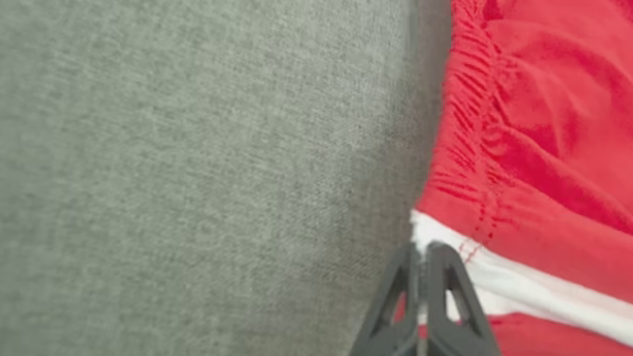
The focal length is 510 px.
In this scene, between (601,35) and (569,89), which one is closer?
(569,89)

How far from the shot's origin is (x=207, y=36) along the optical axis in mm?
123

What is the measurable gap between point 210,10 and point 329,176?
0.154ft

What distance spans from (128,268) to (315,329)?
0.126 feet

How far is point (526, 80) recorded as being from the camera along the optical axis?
6.05 inches

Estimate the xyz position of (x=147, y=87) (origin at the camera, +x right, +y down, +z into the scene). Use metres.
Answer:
(-0.034, -0.018, 0.113)

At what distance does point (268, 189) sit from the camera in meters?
0.115

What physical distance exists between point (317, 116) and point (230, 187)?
1.14 inches

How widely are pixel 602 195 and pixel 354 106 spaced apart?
8.5 centimetres

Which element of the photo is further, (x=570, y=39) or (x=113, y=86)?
(x=570, y=39)

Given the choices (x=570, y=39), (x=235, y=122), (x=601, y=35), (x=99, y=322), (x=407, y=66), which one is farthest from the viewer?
(x=601, y=35)

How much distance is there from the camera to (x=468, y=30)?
0.487 feet

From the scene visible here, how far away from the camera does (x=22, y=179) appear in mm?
98

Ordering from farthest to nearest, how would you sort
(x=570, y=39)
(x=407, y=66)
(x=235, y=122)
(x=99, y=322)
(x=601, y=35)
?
(x=601, y=35) > (x=570, y=39) > (x=407, y=66) > (x=235, y=122) > (x=99, y=322)

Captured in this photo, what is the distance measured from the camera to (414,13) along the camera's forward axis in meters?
0.156

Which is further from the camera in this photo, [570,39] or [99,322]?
[570,39]

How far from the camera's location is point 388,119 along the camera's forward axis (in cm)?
13.5

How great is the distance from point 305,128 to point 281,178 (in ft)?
0.048

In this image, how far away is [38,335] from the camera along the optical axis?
91mm

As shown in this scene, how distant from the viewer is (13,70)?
0.104 m

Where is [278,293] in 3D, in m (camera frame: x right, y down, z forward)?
(-0.008, 0.024, 0.108)

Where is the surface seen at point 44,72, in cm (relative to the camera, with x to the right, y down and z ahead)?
(-5.0, -2.0, 10.6)

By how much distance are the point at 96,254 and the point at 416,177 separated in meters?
0.075
